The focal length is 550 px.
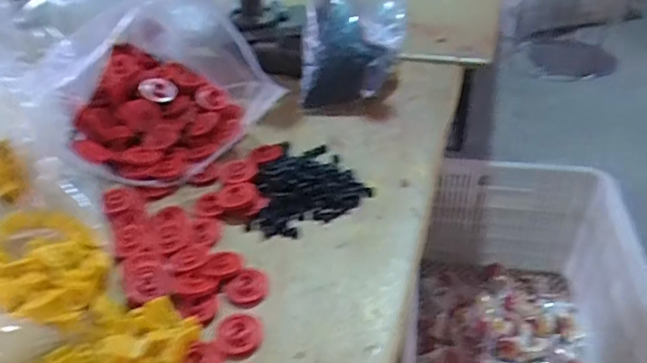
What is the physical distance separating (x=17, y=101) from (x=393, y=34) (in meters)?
0.40

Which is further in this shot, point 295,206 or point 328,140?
point 328,140

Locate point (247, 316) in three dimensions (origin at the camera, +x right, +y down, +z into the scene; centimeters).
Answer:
(-5.4, 9.5, 38.4)

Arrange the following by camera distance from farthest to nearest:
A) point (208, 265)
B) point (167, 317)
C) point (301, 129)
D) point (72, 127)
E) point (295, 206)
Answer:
point (301, 129) → point (72, 127) → point (295, 206) → point (208, 265) → point (167, 317)

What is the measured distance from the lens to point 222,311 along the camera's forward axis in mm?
390

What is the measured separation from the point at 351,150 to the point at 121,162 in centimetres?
21.8

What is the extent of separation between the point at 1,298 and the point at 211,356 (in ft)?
0.52

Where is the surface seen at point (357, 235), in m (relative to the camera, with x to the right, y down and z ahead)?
(0.028, 0.045, 0.452)

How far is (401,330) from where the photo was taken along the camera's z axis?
0.37 meters

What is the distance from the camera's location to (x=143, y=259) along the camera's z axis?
419mm

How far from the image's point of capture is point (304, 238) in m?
0.45

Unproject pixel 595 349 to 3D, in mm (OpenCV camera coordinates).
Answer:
(584, 360, 1174)

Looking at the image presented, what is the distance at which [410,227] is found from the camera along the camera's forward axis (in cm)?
45.4

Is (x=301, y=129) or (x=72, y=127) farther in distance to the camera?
(x=301, y=129)

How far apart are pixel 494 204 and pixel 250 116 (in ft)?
2.85

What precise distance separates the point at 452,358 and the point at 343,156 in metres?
0.78

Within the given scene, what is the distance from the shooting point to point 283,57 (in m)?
0.64

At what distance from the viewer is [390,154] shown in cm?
53.8

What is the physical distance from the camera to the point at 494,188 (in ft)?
4.17

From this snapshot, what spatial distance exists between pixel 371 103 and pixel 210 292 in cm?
29.9

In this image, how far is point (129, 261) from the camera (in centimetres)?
42.3

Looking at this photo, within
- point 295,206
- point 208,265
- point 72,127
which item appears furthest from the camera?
point 72,127
